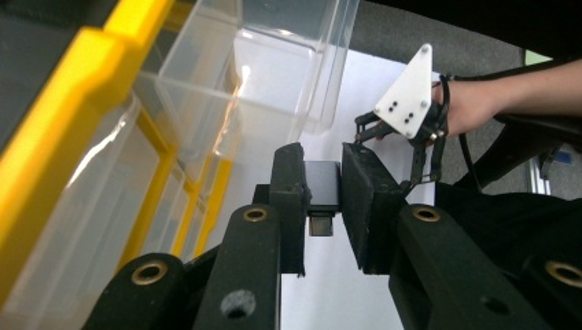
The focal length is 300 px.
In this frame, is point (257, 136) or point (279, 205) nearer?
point (279, 205)

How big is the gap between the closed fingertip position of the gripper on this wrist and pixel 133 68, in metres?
0.089

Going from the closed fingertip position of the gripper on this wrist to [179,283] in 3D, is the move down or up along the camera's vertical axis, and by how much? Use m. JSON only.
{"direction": "down", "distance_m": 0.021}

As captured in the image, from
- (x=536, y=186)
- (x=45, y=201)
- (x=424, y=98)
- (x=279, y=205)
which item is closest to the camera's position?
(x=279, y=205)

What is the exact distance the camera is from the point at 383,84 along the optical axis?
506mm

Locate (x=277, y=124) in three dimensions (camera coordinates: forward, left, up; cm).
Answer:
(15.7, 0.7, 2.1)

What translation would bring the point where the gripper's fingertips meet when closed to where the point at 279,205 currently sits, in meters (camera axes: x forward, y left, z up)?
(-0.032, 0.013, -0.009)

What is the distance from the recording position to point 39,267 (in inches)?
4.28

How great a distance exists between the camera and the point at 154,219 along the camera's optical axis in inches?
7.51

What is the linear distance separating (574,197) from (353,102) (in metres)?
1.354

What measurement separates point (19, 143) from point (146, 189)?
8.9 centimetres

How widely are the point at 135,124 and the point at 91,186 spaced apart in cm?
4.4

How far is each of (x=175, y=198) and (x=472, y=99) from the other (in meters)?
0.348

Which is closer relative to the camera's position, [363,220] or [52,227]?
[363,220]

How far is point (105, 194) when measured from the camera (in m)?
0.141

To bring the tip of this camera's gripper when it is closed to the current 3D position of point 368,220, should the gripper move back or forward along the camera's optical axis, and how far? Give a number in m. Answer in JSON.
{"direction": "back", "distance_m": 0.033}

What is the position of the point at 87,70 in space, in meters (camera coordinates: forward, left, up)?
(0.109, 0.075, 0.035)

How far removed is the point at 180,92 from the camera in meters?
0.147

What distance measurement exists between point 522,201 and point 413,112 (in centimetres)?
30.2

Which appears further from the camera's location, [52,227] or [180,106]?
[180,106]

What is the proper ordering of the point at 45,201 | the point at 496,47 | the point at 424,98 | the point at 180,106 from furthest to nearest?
1. the point at 496,47
2. the point at 424,98
3. the point at 180,106
4. the point at 45,201

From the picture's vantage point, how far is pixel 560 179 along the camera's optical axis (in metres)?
1.269

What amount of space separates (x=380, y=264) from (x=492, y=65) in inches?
65.98

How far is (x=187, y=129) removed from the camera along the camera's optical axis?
17.7 centimetres

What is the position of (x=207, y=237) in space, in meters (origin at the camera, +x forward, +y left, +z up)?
(0.379, 0.106, -0.091)

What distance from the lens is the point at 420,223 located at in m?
0.070

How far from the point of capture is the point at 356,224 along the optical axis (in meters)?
0.086
